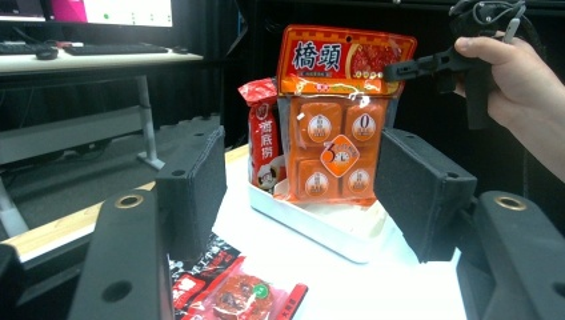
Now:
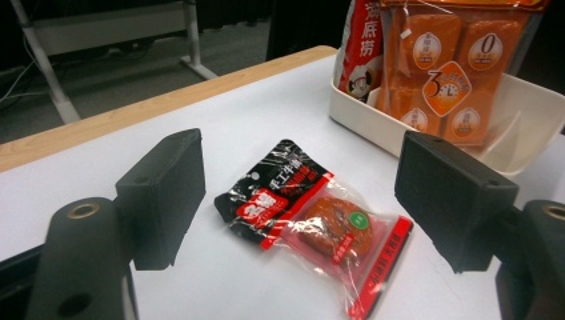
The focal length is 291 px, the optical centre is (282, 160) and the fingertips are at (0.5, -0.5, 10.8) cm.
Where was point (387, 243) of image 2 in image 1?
[284, 307]
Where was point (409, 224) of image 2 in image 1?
[304, 289]
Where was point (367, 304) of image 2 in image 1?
out of view
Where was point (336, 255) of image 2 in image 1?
out of view
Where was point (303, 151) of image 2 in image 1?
[221, 238]
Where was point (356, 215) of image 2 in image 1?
[258, 287]
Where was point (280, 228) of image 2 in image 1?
[196, 307]
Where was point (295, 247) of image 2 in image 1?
out of view
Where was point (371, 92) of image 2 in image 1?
[275, 186]
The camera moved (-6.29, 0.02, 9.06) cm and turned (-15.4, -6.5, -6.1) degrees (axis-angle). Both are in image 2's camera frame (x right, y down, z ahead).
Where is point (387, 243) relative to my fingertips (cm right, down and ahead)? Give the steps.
In image 1: (284, 307)
Lens distortion: small
Corrected for the turn = (284, 307) rotated by (15.4, 6.5, 6.1) degrees = (305, 220)
Disparity in x = 305 − 387 = -82 px
Pixels from centre = 305 − 282 = 23 px
Depth = (focal length × move right − pixels from centre × move ahead) / disparity = (291 × (-6.29) − 23 × 9.06) / (-82) = (-1830.39 − 208.38) / (-82) = -2038.77 / (-82) = 24.9 cm
Right of the camera = (x − centre x) × depth / focal length = (387 − 282) × 24.9 / 291 = 9.0 cm
Down from the camera = (y − centre y) × depth / focal length = (243 − 160) × 24.9 / 291 = 7.1 cm
From the fingertips = (right, down, depth) − fingertips = (9.0, 7.1, 24.9) − (0.5, -0.5, 10.8) = (8.5, 7.6, 14.1) cm
Between the fingers? no
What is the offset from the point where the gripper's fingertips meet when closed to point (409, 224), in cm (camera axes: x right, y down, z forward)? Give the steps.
In image 1: (304, 289)
Lens distortion: small
Corrected for the turn = (304, 289) rotated by (15.4, 6.5, 6.1) degrees = (326, 208)
Disparity in x = 326 − 409 = -83 px
Pixels from centre = 326 − 282 = 44 px
Depth = (focal length × move right − pixels from centre × move ahead) / disparity = (291 × (-6.29) − 44 × 9.06) / (-83) = (-1830.39 − 398.64) / (-83) = -2229.03 / (-83) = 26.9 cm
Right of the camera ≈ 11.9 cm
Down from the camera ≈ 6.0 cm
From the fingertips = (right, down, depth) − fingertips = (11.9, 6.0, 26.9) − (0.5, -0.5, 10.8) = (11.4, 6.5, 16.1) cm
Between the fingers? no
